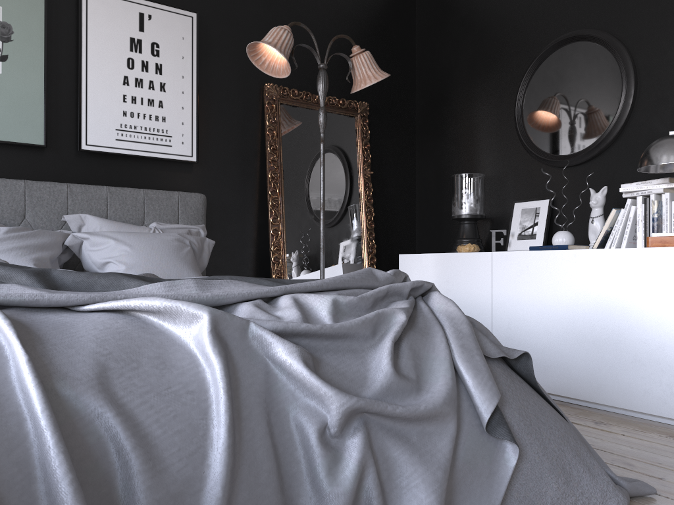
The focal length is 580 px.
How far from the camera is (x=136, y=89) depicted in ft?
12.8

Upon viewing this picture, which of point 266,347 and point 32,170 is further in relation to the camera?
point 32,170

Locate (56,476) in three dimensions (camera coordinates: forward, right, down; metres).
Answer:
(1.03, -0.50, 0.38)

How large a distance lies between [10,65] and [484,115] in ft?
11.0

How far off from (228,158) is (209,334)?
3.11 meters

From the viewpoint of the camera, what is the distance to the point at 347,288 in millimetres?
2023

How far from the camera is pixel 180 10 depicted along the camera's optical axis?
13.3 ft

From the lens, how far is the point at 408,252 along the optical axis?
5.30 meters

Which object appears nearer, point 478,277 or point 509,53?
point 478,277

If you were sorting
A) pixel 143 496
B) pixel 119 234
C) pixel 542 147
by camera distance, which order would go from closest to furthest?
pixel 143 496
pixel 119 234
pixel 542 147

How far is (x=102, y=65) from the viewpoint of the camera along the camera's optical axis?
3774 mm

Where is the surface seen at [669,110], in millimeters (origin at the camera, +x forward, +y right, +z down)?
(3498, 1990, -924)

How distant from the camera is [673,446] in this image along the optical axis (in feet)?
8.38

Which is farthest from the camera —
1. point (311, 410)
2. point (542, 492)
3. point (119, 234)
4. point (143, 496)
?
point (119, 234)

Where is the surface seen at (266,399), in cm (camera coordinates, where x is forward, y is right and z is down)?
(141, -17, 33)

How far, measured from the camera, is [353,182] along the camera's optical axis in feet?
15.9

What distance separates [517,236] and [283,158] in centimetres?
186

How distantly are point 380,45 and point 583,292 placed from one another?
2.98 meters

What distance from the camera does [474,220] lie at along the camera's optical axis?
453 centimetres

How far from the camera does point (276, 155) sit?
14.5 feet

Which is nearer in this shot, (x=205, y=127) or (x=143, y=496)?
(x=143, y=496)

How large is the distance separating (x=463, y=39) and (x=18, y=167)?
3.52 meters

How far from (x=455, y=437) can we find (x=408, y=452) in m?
0.15
